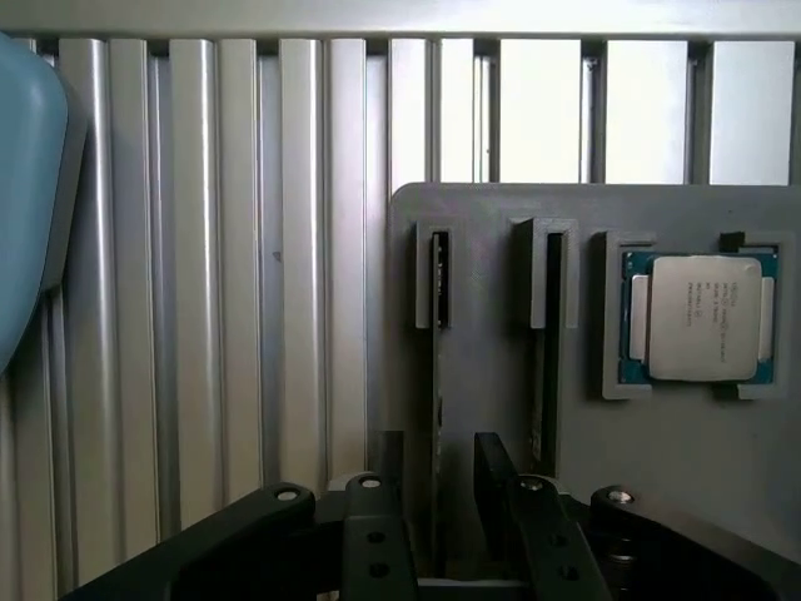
What would you say the width of the processor chip is, in centimetres? Reply in plain English.
Answer: 3.9 cm or so.
So how far is the ram seen at (437,366) from the grey holder seen at (488,251), in centimetres? Reply in plain English.
Answer: Roughly 4.8 cm in a straight line.
